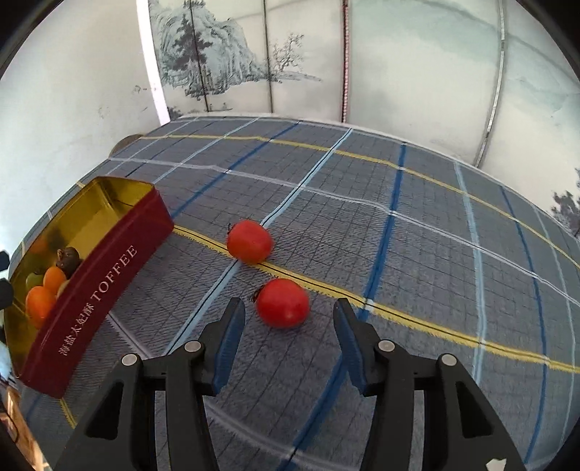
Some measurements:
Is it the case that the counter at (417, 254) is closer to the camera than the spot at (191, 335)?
nope
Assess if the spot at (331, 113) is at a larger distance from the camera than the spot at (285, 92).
nope
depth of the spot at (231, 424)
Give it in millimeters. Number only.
96
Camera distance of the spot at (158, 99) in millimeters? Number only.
1257
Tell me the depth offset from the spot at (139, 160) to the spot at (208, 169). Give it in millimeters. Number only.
-68
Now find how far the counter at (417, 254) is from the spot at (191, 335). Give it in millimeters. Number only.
192
